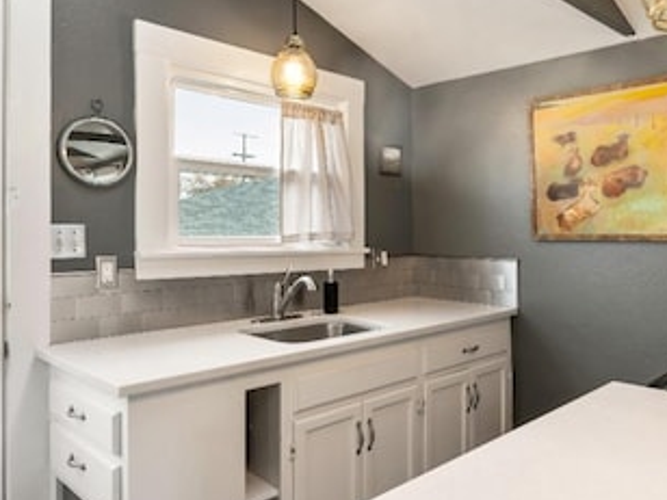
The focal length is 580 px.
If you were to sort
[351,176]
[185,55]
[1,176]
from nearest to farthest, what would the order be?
[1,176], [185,55], [351,176]

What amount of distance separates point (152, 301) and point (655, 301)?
2132 millimetres

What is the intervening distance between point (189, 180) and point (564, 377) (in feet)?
6.49

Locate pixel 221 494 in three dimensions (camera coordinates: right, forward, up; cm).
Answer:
(-32, 180, -73)

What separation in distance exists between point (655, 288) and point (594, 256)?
0.31m

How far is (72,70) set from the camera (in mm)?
2182

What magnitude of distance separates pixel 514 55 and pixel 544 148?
1.64ft

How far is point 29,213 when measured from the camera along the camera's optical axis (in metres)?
2.08

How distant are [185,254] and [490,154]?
5.40ft

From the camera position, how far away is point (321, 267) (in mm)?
2821

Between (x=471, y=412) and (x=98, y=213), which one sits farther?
(x=471, y=412)

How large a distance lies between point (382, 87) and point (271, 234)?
1.11 metres

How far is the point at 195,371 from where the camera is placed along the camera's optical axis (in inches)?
68.3

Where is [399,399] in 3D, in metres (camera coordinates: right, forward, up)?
(0.28, 2.32, -0.60)

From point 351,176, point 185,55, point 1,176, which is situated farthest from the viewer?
point 351,176

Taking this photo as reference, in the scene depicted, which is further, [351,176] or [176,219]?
[351,176]

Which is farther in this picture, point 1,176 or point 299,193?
point 299,193

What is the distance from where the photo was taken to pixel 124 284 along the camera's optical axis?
2.33 meters

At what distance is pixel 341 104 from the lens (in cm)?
295

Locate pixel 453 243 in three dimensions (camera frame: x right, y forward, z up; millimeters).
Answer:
(693, 3220, 38)

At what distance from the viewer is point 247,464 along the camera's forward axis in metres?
2.15

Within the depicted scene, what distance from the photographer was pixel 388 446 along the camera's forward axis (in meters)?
2.28

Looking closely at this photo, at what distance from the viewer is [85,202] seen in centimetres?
222
